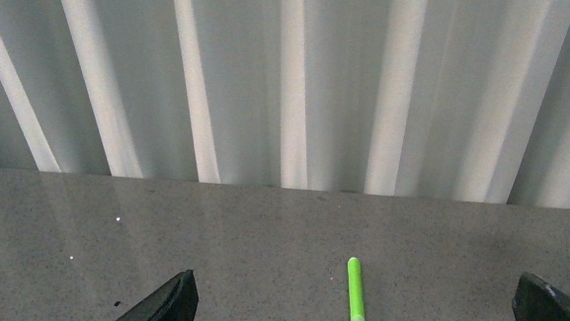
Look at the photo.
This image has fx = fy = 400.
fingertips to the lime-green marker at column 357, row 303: right 1.5 inches; down 9.7 inches; forward 9.8 inches
